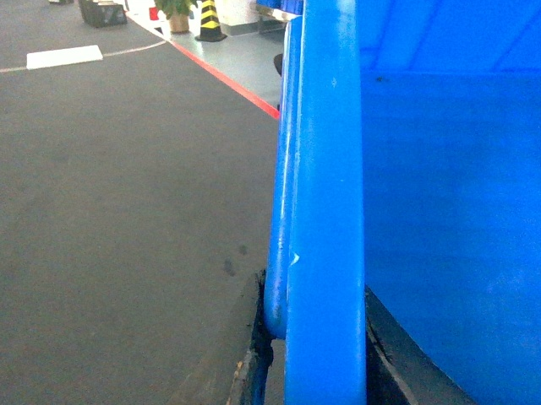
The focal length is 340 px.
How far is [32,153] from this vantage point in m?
0.664

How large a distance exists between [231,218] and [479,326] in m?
0.355

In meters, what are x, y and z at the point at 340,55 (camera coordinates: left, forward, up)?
(-0.016, 0.087, 0.040)

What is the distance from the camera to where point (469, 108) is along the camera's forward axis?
0.865 feet

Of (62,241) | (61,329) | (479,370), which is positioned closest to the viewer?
(479,370)

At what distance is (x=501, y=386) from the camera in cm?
20.8

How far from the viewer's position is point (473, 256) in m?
0.224

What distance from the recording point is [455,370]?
0.207m

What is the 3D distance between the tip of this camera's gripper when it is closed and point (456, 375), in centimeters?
16.6

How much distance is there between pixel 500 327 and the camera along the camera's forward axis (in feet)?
0.703

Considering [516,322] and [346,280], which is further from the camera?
[516,322]

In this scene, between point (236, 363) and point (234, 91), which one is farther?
point (234, 91)

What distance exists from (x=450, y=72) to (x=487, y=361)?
0.708ft

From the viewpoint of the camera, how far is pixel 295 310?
6.6 cm

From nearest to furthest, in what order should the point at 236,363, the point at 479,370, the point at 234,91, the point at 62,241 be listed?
the point at 236,363
the point at 479,370
the point at 62,241
the point at 234,91

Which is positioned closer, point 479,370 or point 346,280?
point 346,280

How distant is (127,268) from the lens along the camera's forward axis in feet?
1.395

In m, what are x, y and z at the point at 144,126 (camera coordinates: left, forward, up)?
(0.294, 0.749, 0.185)

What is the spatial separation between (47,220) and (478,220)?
54.7cm

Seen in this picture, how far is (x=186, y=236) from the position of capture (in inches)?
18.63

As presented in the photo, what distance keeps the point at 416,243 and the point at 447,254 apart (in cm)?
2.1

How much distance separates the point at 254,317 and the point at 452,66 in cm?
27.4

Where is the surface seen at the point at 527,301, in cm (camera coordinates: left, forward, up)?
(-16.6, 22.7, -6.2)

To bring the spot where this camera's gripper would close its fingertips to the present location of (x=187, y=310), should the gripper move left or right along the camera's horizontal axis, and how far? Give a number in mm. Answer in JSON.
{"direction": "left", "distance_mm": 110}

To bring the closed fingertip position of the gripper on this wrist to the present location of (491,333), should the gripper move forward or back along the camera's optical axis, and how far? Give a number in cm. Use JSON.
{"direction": "forward", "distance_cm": 11.2}

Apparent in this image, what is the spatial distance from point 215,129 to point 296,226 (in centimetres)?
69.0

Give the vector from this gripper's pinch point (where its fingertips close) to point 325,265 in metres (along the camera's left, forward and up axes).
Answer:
(-0.001, -0.031, 0.011)
